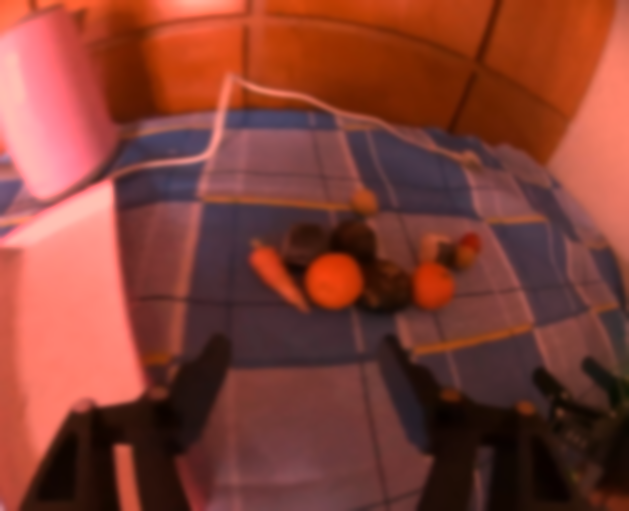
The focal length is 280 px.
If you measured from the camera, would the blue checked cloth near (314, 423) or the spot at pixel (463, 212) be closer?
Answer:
The blue checked cloth near (314, 423).
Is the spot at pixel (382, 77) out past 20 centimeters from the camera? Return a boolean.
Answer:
True
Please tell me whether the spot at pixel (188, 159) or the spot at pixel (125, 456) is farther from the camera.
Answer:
The spot at pixel (188, 159).
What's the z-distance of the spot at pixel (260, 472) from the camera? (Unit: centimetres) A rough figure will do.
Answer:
Roughly 13 centimeters.
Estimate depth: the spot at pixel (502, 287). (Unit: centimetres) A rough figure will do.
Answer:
Roughly 26 centimeters.
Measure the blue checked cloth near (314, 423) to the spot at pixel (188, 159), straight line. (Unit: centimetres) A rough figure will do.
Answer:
Roughly 30 centimeters.
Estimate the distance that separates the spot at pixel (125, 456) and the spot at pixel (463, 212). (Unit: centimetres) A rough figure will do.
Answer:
Roughly 42 centimeters.
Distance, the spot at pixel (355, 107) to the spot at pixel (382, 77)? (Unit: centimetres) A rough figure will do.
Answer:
Roughly 7 centimeters.
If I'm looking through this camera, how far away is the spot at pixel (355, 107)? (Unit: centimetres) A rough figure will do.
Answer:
Roughly 42 centimeters.
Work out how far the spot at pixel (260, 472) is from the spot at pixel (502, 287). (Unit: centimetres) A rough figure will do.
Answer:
Roughly 29 centimeters.
